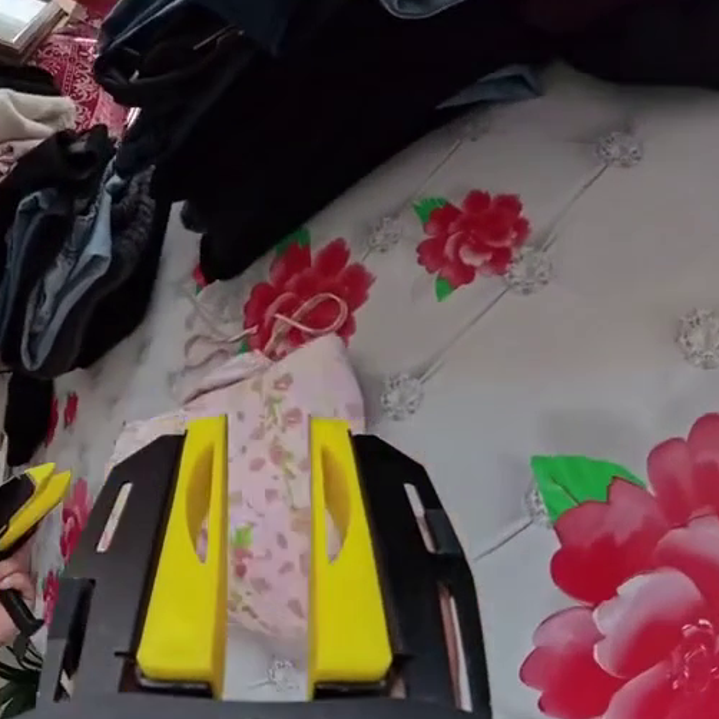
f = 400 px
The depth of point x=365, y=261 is 340 mm.
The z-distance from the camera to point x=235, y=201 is 360 mm.
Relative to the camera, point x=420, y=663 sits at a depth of 56 mm.
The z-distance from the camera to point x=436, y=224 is 311 mm.
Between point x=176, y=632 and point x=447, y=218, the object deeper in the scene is point x=447, y=218.
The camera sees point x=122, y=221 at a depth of 479 mm.
